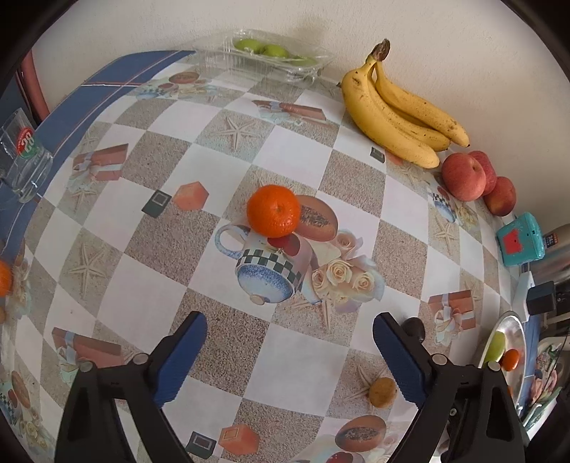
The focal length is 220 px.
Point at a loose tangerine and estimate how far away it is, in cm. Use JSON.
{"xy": [273, 210], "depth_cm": 14.4}
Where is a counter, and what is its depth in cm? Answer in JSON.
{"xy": [292, 370], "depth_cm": 14.1}
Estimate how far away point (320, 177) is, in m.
0.197
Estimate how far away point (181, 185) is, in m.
0.168
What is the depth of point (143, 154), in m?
0.168
